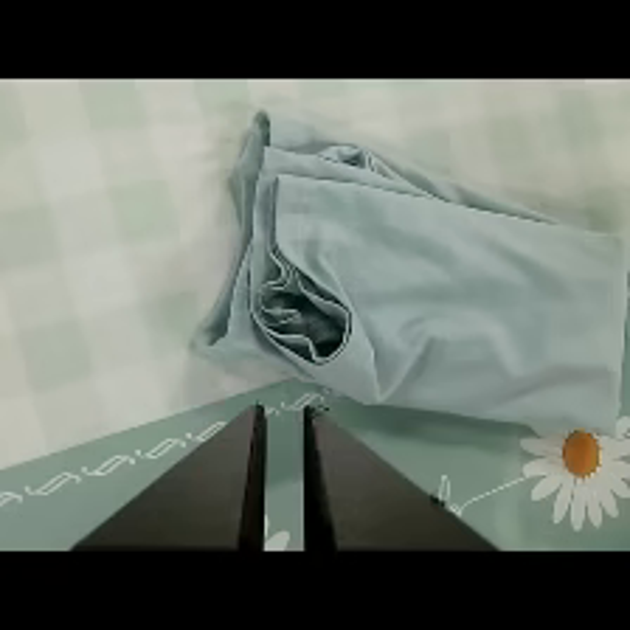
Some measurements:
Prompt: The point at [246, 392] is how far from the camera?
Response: It's roughly 0.466 metres from the lens.

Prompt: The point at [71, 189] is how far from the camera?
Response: It's roughly 0.439 metres from the lens.

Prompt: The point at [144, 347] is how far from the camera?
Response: It's roughly 0.445 metres from the lens.

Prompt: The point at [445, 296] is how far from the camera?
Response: It's roughly 0.457 metres from the lens.

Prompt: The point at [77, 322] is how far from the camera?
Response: It's roughly 0.432 metres from the lens.

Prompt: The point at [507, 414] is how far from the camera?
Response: It's roughly 0.474 metres from the lens.

